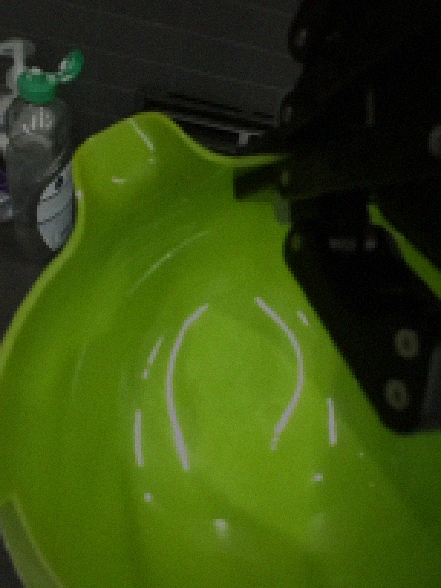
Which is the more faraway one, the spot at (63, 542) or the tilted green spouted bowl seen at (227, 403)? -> The tilted green spouted bowl seen at (227, 403)
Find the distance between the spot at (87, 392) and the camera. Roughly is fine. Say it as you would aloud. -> Twenty centimetres
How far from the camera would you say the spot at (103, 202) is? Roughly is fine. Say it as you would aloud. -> Seventeen centimetres
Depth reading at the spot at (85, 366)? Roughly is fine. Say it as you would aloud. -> Twenty centimetres
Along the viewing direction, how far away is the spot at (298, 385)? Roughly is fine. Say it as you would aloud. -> Twenty-three centimetres
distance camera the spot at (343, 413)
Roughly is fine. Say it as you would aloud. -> Twenty-three centimetres
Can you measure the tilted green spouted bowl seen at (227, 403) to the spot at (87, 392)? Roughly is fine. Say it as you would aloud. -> Seven centimetres
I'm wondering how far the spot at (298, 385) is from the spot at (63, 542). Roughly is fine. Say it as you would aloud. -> Twelve centimetres
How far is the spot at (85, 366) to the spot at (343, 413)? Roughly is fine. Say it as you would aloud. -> Twelve centimetres
